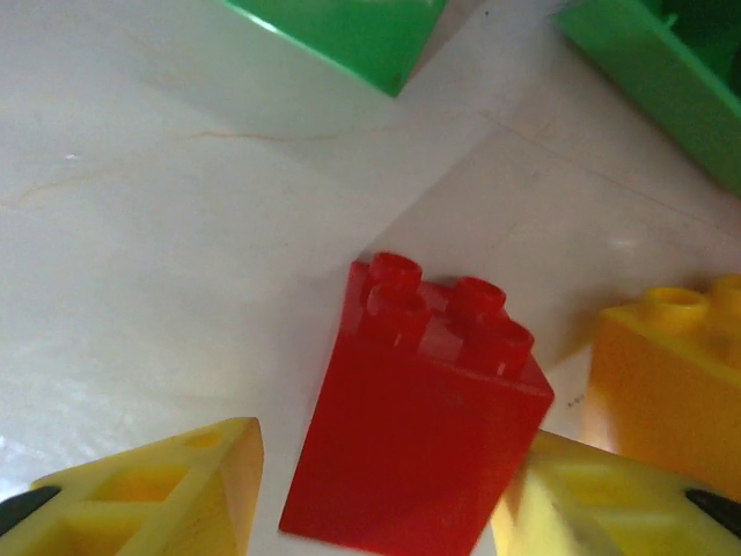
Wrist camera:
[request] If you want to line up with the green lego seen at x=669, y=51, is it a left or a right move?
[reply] Right.
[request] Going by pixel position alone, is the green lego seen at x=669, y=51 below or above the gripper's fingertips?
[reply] Above.
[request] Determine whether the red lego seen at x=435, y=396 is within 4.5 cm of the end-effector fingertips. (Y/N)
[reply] Y.
